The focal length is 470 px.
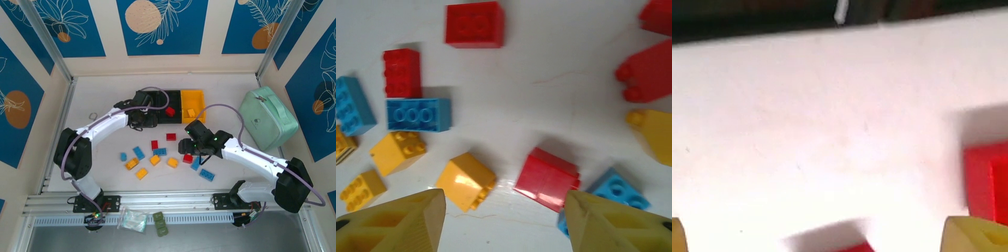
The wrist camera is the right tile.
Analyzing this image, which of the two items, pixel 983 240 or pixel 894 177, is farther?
pixel 894 177

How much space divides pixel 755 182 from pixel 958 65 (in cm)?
9.8

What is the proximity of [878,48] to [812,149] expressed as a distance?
0.049 m

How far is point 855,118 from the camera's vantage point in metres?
0.196

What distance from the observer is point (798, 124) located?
0.623 feet

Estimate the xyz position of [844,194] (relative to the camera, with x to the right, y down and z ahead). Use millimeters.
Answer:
(1, 27, 201)

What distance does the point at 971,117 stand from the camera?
210mm

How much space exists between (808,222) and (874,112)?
0.173 ft

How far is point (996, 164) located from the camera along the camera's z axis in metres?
0.191

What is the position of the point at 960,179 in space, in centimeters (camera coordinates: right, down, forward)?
(5.2, 2.3, 21.3)

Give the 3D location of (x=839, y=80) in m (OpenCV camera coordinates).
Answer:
(0.000, -0.019, 0.191)

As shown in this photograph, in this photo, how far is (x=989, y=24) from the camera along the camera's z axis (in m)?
0.204

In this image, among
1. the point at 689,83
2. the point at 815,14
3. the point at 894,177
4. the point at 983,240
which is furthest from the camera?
the point at 894,177

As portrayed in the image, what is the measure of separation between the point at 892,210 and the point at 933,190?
2.0 cm

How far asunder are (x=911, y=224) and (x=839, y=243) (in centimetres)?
3.2

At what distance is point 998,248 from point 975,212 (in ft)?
0.437

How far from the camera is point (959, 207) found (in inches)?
8.50

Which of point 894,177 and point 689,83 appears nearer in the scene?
point 689,83

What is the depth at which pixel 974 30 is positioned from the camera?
202 mm

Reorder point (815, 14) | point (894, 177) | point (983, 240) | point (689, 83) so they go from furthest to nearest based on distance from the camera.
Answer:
point (894, 177) > point (689, 83) > point (815, 14) > point (983, 240)

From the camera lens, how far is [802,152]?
19.2 centimetres

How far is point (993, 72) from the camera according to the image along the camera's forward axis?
20.8 cm
